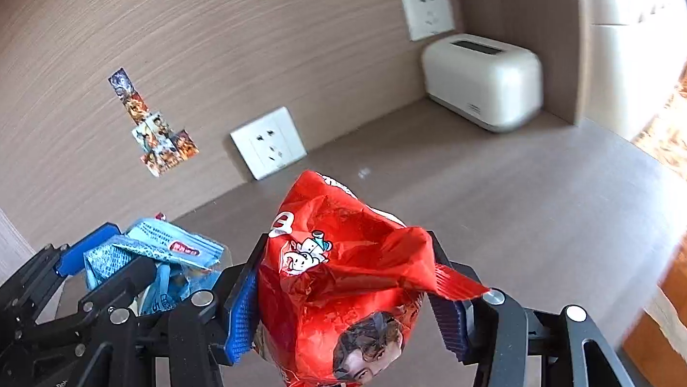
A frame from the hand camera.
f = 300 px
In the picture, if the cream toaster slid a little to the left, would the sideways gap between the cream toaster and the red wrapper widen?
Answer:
No
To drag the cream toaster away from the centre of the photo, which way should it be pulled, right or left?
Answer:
Right
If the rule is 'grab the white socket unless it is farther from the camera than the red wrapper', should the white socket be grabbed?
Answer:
No
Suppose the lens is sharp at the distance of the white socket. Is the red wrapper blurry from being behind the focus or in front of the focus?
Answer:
In front of the focus
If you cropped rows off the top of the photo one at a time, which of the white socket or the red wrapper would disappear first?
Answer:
The white socket
